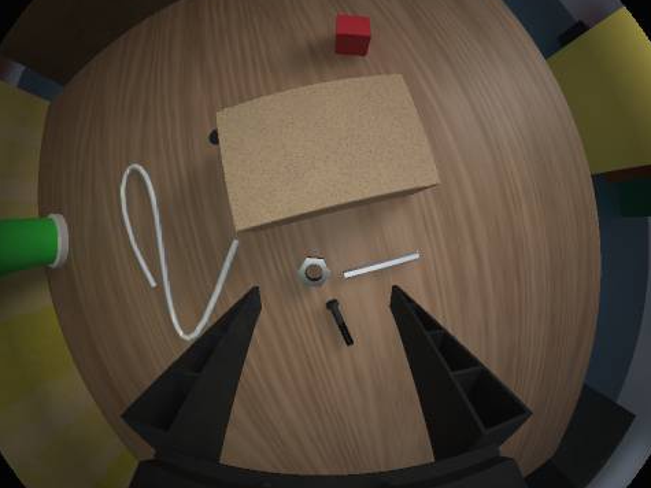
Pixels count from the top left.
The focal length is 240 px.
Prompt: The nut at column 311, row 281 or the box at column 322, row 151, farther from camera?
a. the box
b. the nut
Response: b. the nut

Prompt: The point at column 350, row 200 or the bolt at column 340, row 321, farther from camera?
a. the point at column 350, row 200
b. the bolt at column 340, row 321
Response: b. the bolt at column 340, row 321

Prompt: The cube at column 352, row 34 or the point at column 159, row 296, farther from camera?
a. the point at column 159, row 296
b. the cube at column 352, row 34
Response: a. the point at column 159, row 296

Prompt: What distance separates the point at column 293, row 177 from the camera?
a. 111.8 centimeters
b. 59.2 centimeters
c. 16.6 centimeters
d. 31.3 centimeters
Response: c. 16.6 centimeters

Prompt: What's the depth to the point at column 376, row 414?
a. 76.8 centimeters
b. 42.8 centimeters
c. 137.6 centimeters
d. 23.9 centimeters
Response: d. 23.9 centimeters

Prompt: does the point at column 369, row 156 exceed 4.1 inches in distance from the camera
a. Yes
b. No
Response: a. Yes

